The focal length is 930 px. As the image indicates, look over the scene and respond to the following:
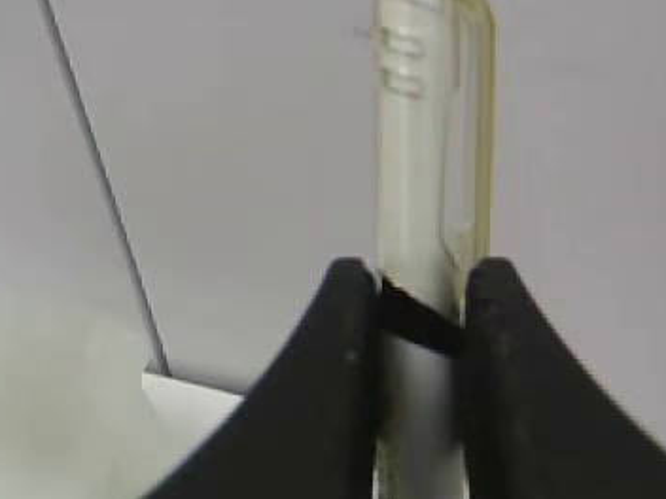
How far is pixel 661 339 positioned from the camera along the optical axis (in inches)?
11.63

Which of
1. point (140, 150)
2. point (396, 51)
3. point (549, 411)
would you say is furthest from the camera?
point (140, 150)

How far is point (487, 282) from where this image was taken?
0.11 m

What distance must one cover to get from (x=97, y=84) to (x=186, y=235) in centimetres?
6.8

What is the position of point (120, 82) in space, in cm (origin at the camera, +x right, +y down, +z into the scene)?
(-7.7, -6.1, 34.4)

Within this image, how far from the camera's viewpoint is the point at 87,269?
0.42m

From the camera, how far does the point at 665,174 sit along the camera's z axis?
25.9 cm

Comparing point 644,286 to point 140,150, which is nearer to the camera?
point 644,286

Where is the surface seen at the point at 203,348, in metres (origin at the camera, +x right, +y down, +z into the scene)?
(-0.054, 0.042, 0.413)

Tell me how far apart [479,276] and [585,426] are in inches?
1.31

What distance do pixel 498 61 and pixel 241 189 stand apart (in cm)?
12.1

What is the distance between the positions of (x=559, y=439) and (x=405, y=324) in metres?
0.03

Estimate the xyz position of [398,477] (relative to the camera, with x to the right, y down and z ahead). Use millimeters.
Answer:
(8, 27, 115)

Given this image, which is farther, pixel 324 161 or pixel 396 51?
pixel 324 161

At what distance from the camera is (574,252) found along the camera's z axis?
0.955 ft

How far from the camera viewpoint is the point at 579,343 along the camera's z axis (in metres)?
0.31

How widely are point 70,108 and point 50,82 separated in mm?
12

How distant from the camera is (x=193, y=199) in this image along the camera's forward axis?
1.189ft

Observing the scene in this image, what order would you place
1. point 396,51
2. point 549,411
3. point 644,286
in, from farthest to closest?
1. point 644,286
2. point 396,51
3. point 549,411

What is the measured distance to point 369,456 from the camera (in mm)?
105

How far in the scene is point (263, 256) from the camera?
1.187ft

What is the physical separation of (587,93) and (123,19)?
6.48 inches

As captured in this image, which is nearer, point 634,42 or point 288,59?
point 634,42
